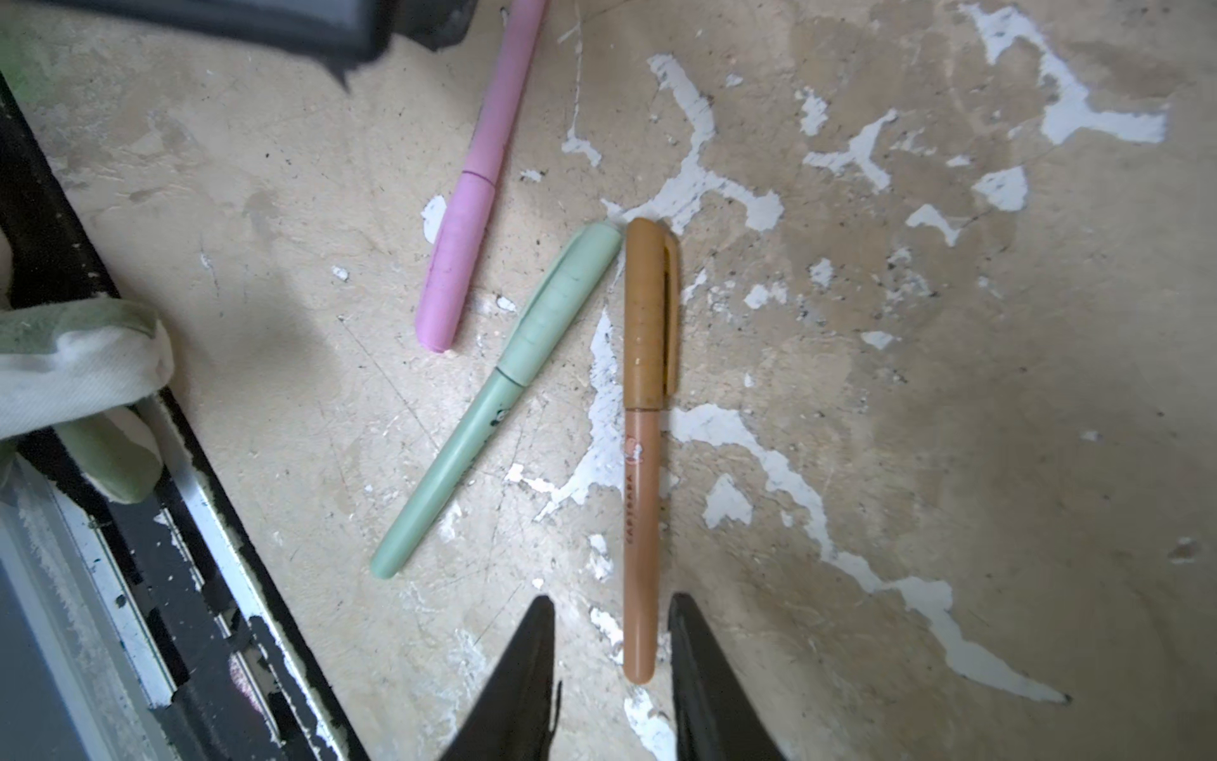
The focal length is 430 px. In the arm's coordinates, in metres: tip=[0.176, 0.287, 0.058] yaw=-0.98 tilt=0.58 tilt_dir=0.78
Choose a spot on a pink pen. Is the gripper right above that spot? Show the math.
Pink pen: pixel (470, 204)
Going straight down, the gripper lands at: (623, 567)
Offset right in the picture ≈ -0.053 m
Offset up in the picture ≈ 0.111 m
Picture right, in the arm's axes = (cos(yaw), sin(yaw)) = (cos(-0.98), sin(-0.98)) = (0.557, -0.830)
Picture up, in the arm's axes = (-sin(yaw), cos(yaw)) = (0.830, 0.557)
Move = offset right × picture right + offset up × picture up = -0.053 × (0.557, -0.830) + 0.111 × (0.830, 0.557) = (0.063, 0.106) m
New position = tip + move = (0.176, 0.287) + (0.063, 0.106) = (0.239, 0.393) m
Length of the move = √(0.063² + 0.106²) = 0.123 m
Lined up (within 0.02 m)? 0.123 ≥ 0.02, so no
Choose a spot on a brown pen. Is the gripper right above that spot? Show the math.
Brown pen: pixel (641, 474)
Going straight down, the gripper lands at: (623, 567)
Offset right in the picture ≈ 0.005 m
Offset up in the picture ≈ 0.028 m
Picture right, in the arm's axes = (cos(yaw), sin(yaw)) = (cos(-0.98), sin(-0.98)) = (0.557, -0.830)
Picture up, in the arm's axes = (-sin(yaw), cos(yaw)) = (0.830, 0.557)
Move = offset right × picture right + offset up × picture up = 0.005 × (0.557, -0.830) + 0.028 × (0.830, 0.557) = (0.026, 0.011) m
New position = tip + move = (0.176, 0.287) + (0.026, 0.011) = (0.202, 0.298) m
Length of the move = √(0.026² + 0.011²) = 0.028 m
Lined up (within 0.02 m)? 0.028 ≥ 0.02, so no
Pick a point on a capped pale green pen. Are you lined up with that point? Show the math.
Capped pale green pen: pixel (473, 429)
Going straight down, the gripper lands at: (623, 567)
Offset right in the picture ≈ -0.050 m
Offset up in the picture ≈ 0.040 m
Picture right, in the arm's axes = (cos(yaw), sin(yaw)) = (cos(-0.98), sin(-0.98)) = (0.557, -0.830)
Picture up, in the arm's axes = (-sin(yaw), cos(yaw)) = (0.830, 0.557)
Move = offset right × picture right + offset up × picture up = -0.050 × (0.557, -0.830) + 0.040 × (0.830, 0.557) = (0.005, 0.064) m
New position = tip + move = (0.176, 0.287) + (0.005, 0.064) = (0.181, 0.351) m
Length of the move = √(0.005² + 0.064²) = 0.064 m
Lined up (within 0.02 m)? 0.064 ≥ 0.02, so no
